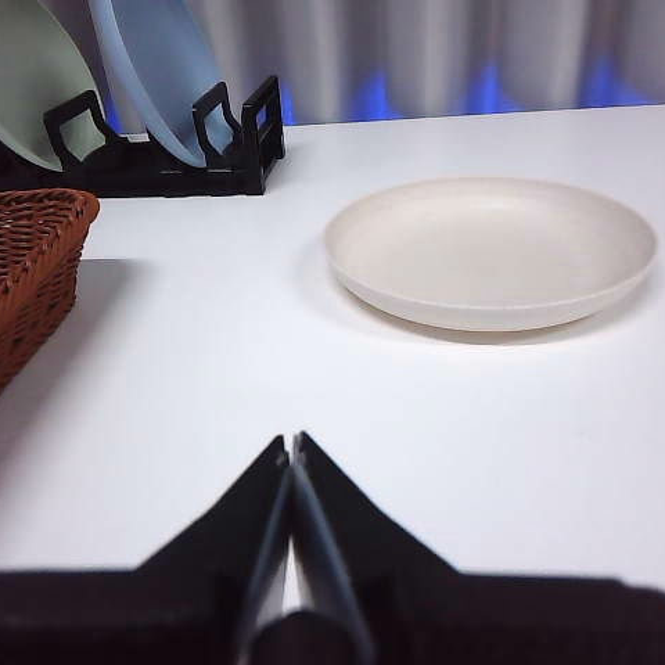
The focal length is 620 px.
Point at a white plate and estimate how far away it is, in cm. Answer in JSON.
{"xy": [489, 252], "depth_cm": 42.2}
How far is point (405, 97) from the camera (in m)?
0.754
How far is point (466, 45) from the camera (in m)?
0.718
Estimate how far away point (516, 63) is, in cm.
72.5
